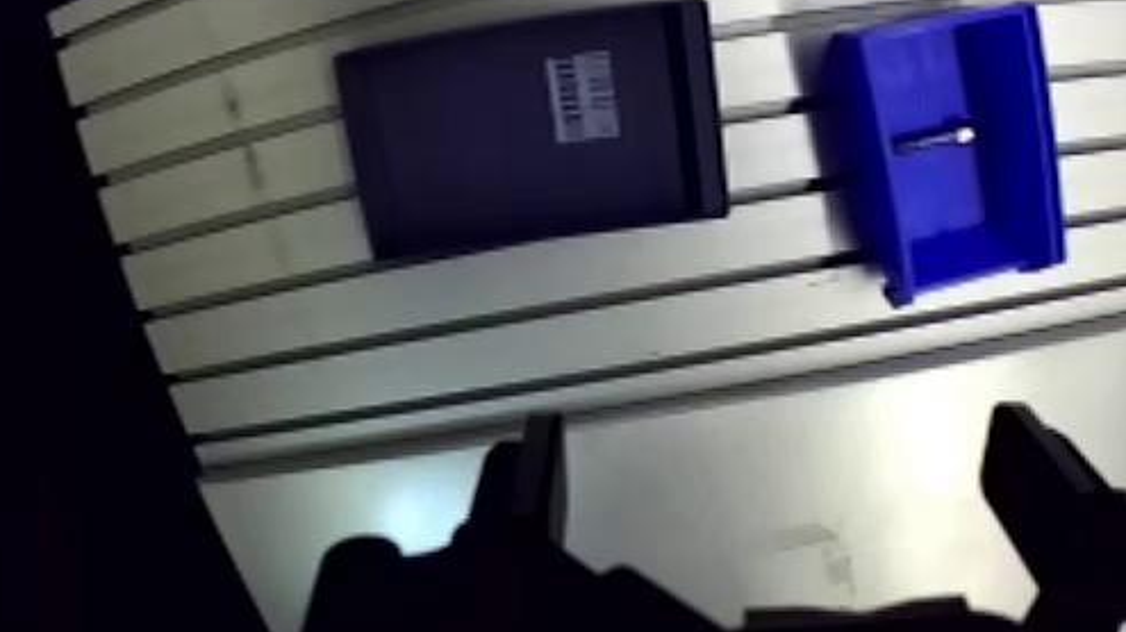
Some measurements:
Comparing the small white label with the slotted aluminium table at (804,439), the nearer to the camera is the small white label.
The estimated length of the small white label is 5.1 centimeters.
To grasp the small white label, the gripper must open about 3.6 centimeters.
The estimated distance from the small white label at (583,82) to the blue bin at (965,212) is 24.9 centimeters.
